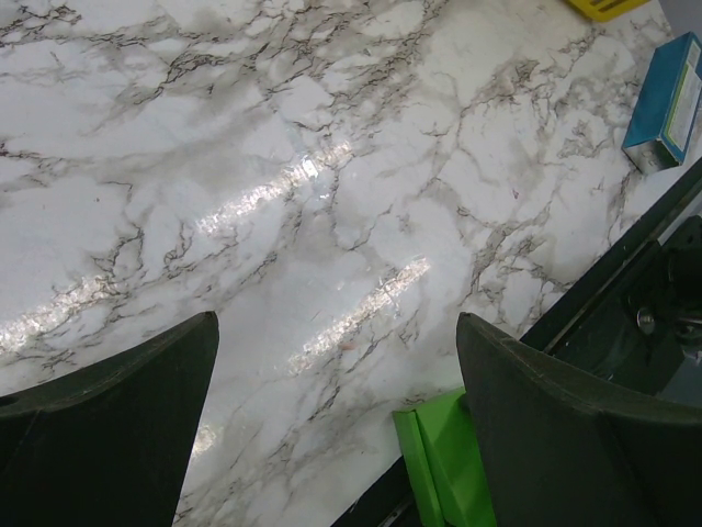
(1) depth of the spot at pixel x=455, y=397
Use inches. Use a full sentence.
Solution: The z-distance from the camera to the spot at pixel x=455, y=397 is 12in.
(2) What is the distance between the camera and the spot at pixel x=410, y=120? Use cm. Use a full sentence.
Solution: The distance between the lens and the spot at pixel x=410, y=120 is 35cm.
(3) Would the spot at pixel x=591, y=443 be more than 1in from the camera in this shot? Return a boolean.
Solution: true
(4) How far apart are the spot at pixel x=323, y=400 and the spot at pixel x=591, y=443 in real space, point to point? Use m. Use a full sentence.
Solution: Taking depth into account, the spot at pixel x=323, y=400 and the spot at pixel x=591, y=443 are 0.24m apart.
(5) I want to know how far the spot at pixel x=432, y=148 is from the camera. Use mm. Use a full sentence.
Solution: From the viewpoint of this photo, the spot at pixel x=432, y=148 is 359mm away.
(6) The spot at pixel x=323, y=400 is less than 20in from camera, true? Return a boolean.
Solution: true
